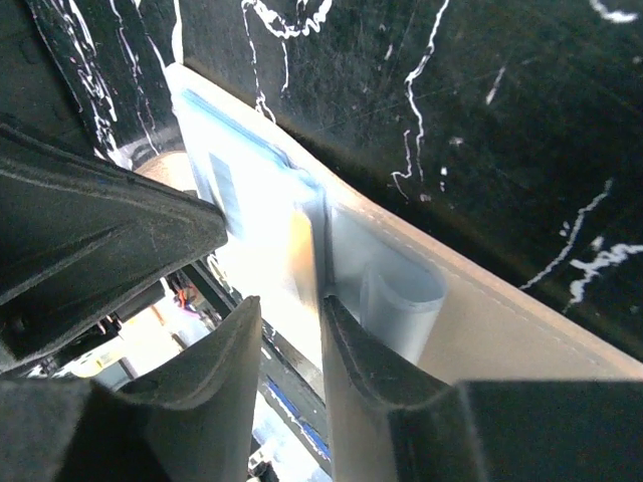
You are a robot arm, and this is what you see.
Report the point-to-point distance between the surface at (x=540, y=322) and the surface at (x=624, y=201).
Estimated: 30 mm.
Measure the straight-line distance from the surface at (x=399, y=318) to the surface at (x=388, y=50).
Close to 64 mm.
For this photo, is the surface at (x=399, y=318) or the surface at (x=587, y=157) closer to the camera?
Closer: the surface at (x=587, y=157)
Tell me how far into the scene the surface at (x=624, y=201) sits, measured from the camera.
The surface at (x=624, y=201) sits about 64 mm away.
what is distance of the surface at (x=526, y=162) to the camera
About 72 mm.
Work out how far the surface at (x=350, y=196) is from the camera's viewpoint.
That's 108 mm.
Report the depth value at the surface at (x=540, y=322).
Around 85 mm.
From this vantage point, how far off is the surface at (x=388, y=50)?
About 80 mm.
